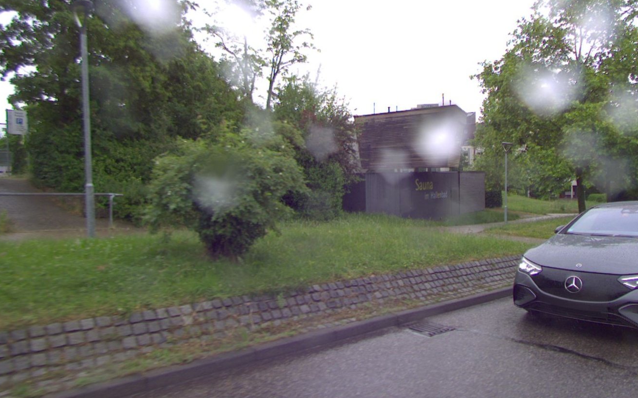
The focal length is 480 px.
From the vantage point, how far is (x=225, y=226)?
6.08 m

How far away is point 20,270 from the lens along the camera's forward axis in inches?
204

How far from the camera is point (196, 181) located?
6039 mm

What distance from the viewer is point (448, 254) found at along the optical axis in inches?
315

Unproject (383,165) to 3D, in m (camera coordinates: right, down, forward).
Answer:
(4.35, -2.15, 31.93)

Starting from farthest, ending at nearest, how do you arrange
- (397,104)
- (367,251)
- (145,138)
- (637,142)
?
1. (397,104)
2. (637,142)
3. (145,138)
4. (367,251)

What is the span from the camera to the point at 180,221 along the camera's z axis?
648cm

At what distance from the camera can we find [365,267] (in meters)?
6.73

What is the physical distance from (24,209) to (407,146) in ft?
72.7

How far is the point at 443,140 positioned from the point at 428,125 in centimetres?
138

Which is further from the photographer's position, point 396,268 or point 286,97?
point 286,97

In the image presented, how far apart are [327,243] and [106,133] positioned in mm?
10171

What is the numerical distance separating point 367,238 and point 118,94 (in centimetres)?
1384

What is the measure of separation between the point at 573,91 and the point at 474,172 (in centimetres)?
1423

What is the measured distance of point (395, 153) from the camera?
103ft

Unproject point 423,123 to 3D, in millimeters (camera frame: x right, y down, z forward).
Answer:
(6568, -4580, 29925)

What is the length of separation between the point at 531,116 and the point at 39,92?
24.9 m

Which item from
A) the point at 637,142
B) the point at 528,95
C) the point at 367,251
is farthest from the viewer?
the point at 528,95

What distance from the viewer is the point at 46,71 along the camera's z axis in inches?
556

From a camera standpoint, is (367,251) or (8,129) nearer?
(367,251)

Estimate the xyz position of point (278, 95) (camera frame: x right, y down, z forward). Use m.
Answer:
(-2.25, -5.69, 27.47)

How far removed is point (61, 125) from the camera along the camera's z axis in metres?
16.1

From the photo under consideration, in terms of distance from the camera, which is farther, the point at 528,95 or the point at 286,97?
the point at 528,95
